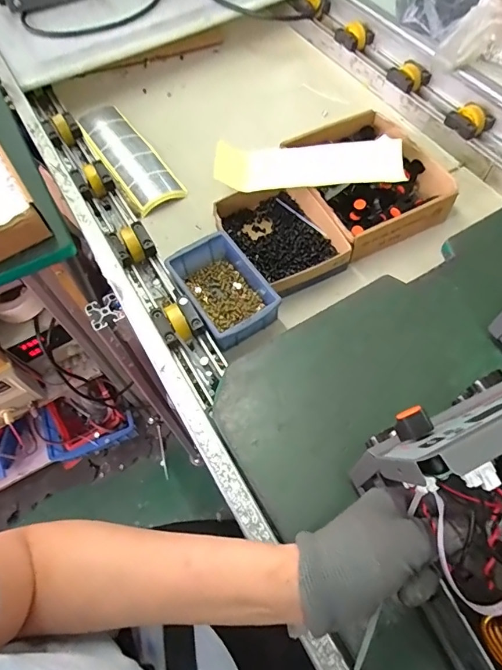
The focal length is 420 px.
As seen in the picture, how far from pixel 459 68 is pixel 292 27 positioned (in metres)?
0.370

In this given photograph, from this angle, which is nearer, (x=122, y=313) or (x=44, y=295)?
(x=122, y=313)

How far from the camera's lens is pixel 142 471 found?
1.147 meters

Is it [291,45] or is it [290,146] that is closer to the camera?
[290,146]

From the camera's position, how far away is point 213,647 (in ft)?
1.135

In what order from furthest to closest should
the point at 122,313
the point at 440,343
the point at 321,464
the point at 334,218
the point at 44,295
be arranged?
the point at 44,295 → the point at 334,218 → the point at 122,313 → the point at 440,343 → the point at 321,464

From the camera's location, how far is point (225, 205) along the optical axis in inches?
24.13

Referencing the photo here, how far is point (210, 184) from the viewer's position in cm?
66.5

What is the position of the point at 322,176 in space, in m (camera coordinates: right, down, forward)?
(0.110, -0.242, 0.643)

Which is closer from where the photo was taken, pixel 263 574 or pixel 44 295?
pixel 263 574

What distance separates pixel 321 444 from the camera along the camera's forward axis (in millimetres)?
396

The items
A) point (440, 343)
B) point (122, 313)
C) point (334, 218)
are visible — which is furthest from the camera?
point (334, 218)

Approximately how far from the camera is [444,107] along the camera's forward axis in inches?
28.63

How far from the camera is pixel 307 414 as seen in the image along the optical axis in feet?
1.327

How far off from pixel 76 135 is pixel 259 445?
0.600 meters

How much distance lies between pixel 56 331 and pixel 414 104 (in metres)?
0.730

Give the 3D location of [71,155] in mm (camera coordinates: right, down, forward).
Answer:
(-292, -292, 684)

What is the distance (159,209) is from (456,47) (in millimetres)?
526

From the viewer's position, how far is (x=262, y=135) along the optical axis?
73.8 cm

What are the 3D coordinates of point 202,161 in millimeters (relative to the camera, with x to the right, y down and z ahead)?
(-78, -278, 677)

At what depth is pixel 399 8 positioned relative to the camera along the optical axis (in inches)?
28.65

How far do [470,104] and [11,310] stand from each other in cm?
80.6

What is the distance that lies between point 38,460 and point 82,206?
0.762 metres
